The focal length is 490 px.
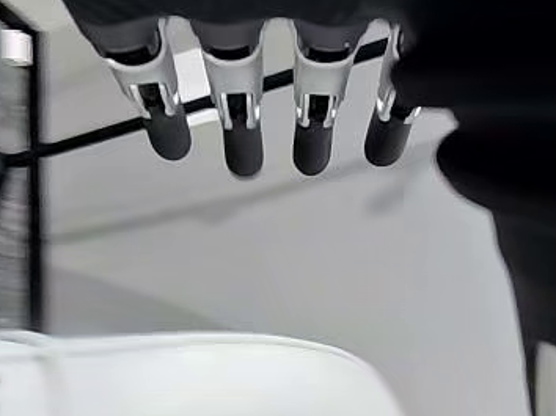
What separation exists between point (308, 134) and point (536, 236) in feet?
0.403

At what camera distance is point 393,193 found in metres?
0.661

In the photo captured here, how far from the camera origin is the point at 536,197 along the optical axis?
0.067m

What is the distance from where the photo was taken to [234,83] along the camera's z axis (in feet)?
0.526

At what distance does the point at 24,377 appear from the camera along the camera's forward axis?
21.4 centimetres

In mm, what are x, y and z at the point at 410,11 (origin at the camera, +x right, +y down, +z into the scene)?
(17, -25, 65)

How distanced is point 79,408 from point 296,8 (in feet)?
0.714

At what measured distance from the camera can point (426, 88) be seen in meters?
0.069

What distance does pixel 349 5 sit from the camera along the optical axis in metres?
0.075

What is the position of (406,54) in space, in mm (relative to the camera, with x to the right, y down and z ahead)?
(18, -21, 70)

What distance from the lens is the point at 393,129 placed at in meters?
0.174

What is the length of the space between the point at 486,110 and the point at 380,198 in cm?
60.9

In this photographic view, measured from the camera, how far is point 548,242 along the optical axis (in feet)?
0.234

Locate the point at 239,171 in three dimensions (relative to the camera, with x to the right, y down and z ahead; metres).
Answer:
(-0.016, -0.014, 0.199)

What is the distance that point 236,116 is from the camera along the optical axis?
0.179m
